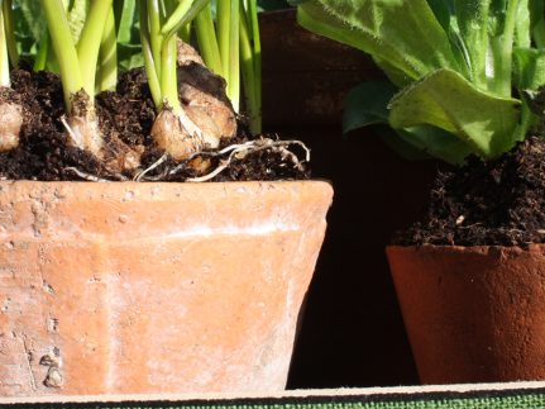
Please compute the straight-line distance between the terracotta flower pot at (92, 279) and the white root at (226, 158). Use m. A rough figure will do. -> 0.07 m
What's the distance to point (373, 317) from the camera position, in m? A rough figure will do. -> 0.66 m
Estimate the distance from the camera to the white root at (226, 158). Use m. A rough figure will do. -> 0.54 m
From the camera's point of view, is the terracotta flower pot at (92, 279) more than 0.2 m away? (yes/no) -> Yes
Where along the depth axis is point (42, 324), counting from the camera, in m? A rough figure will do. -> 0.49 m
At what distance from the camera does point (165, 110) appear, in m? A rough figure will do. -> 0.54 m
